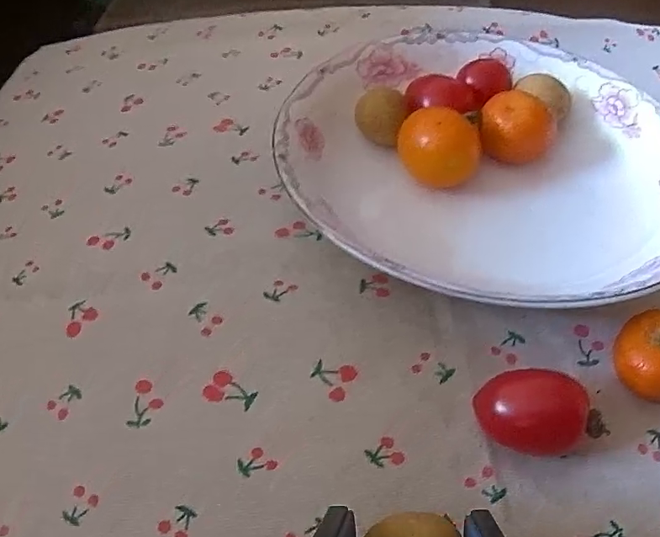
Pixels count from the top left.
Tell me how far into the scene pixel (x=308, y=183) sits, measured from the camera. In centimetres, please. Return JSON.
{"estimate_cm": 24.5}
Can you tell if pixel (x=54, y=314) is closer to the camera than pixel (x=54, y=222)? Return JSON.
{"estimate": true}
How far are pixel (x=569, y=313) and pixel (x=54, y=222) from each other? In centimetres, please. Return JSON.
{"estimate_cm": 22.6}
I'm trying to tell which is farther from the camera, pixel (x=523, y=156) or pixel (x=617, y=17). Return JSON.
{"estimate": "pixel (x=617, y=17)"}
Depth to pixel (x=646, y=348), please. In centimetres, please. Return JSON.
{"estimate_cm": 19.6}
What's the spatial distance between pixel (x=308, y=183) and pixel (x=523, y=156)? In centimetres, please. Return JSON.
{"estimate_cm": 9.7}
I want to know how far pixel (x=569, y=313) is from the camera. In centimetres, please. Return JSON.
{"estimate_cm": 23.0}
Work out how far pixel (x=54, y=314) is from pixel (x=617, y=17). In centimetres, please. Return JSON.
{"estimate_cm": 103.5}
